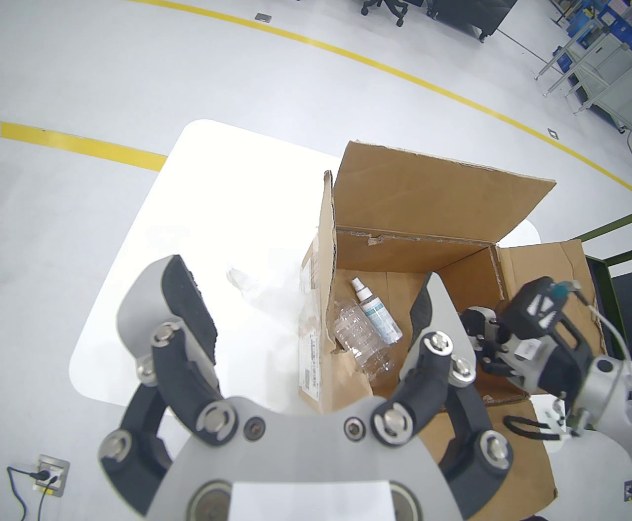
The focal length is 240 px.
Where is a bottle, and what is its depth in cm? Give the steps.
Position in the image: (372, 304)
Opposite edges: (353, 279), (396, 341)
Size in pixels = √((396 − 353)² + (341 − 279)²) = 75 px
Physical size ≈ 13.5 cm
Depth = focal length × physical size ÷ size in pixels = 240 × 13.5 ÷ 75 = 43.2 cm
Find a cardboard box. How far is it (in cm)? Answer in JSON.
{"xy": [400, 216], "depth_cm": 33.4}
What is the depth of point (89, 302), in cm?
89.4
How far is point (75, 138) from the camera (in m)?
1.09
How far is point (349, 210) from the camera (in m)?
0.33
